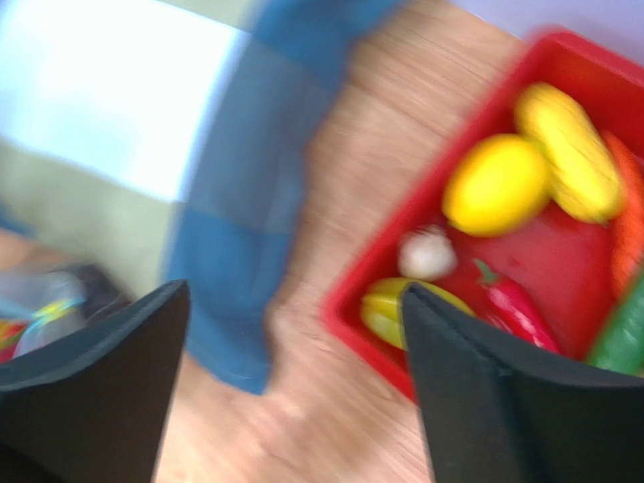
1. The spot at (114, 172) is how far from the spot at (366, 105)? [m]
0.249 m
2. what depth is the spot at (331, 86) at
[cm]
38.7 cm
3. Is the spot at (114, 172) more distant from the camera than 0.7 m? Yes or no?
no
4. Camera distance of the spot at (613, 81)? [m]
0.333 m
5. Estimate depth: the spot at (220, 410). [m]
0.416 m
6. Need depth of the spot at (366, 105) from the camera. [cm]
43.7 cm
